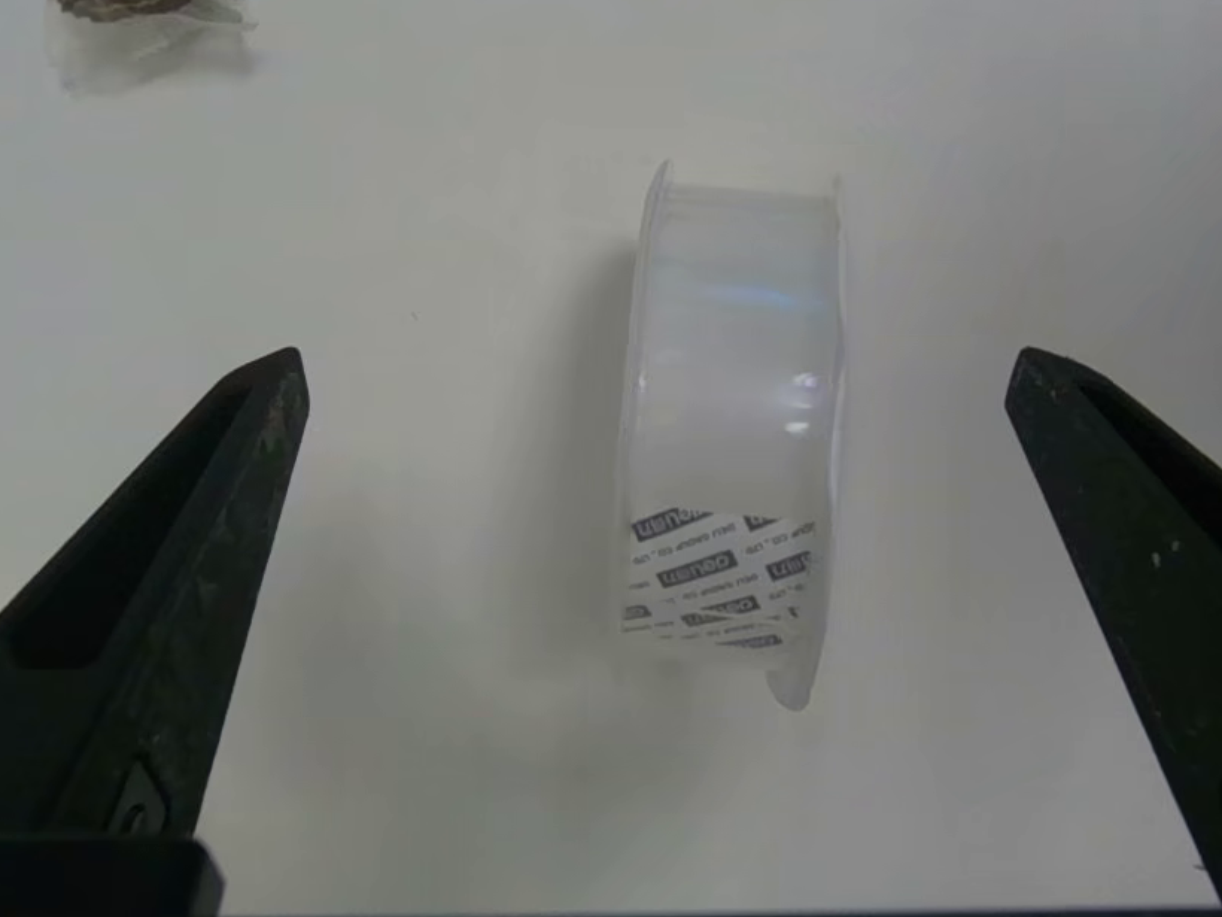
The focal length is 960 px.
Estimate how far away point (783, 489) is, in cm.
15.4
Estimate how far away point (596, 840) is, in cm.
28.8
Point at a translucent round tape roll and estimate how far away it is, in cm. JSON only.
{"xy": [730, 400], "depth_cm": 15.4}
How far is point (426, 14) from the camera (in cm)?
25.0
